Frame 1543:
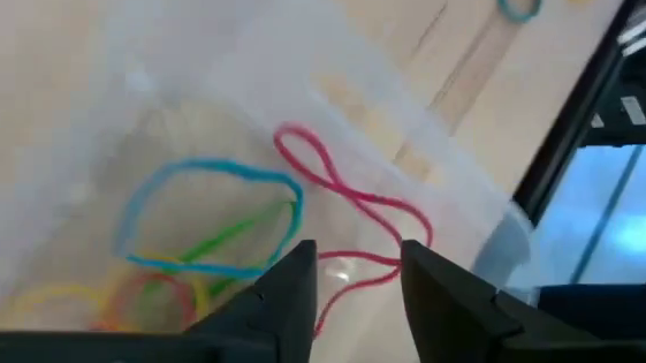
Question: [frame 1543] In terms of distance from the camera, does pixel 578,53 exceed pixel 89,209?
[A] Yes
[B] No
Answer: A

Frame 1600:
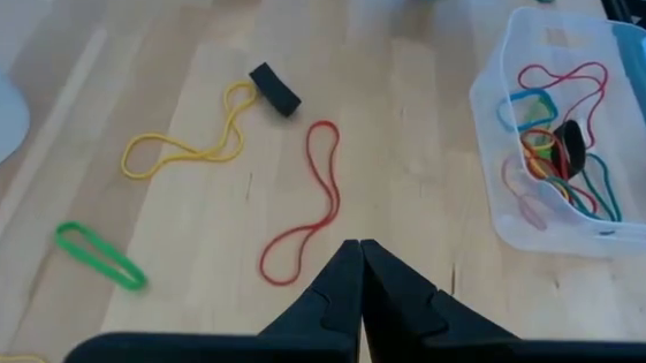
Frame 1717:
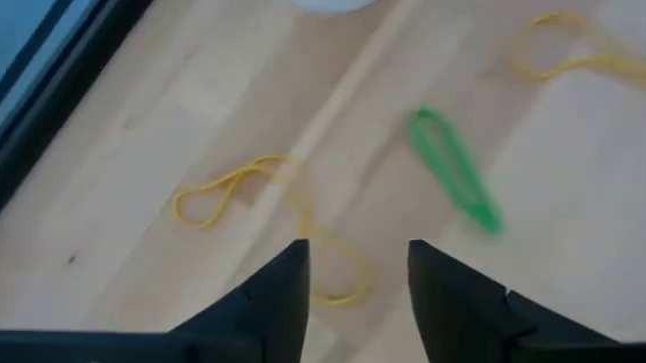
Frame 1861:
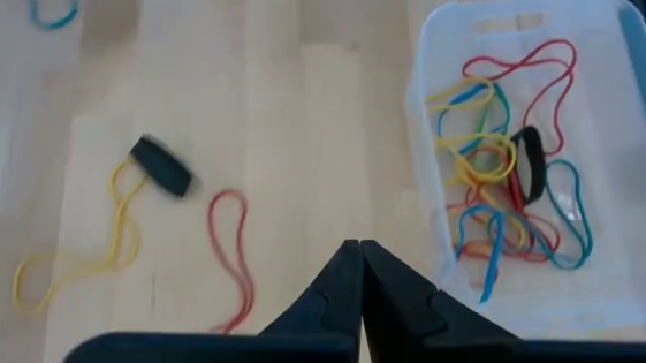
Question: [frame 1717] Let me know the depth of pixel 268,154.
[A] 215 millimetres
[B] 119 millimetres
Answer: A

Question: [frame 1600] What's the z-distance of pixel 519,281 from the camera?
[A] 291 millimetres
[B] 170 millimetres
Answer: A

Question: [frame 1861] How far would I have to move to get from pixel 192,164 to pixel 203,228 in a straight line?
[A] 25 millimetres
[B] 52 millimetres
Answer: B

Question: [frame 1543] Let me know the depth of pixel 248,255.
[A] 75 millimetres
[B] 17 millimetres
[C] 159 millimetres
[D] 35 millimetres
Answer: C

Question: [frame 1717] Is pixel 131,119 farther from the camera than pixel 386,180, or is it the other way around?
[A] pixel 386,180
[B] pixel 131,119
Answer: B

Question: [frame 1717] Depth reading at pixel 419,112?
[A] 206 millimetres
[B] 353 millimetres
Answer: A

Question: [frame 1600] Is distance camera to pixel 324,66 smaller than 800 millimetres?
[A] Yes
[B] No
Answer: A

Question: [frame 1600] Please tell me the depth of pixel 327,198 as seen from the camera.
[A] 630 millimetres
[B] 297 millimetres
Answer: B

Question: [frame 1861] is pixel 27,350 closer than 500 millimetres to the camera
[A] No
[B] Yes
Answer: B

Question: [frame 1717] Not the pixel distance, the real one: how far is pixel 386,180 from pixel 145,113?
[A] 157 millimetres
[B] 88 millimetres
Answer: A

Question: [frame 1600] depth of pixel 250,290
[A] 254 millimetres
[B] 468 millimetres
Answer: A

